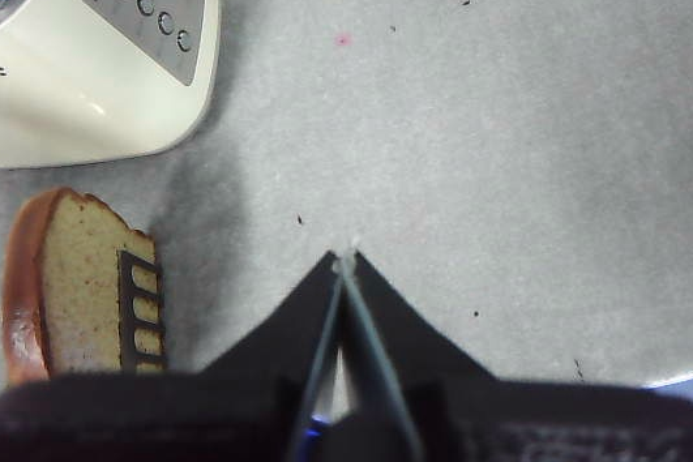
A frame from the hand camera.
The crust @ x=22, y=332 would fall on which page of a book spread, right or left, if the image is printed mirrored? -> Right
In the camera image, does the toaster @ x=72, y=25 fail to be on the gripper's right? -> Yes
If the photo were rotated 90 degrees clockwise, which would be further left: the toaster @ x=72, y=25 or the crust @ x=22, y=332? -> The crust
